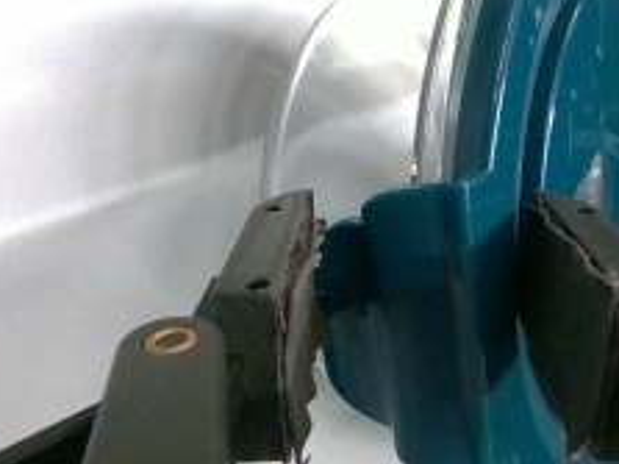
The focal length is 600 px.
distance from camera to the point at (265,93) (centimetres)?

Maybe 19.3 cm.

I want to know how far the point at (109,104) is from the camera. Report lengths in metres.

0.154 m from the camera.

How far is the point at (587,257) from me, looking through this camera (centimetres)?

Somewhere near 7.7 cm.

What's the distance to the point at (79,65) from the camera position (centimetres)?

That's 15.2 cm.

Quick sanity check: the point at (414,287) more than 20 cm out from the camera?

Nope.

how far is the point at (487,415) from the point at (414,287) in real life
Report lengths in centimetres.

It's about 2.4 cm.

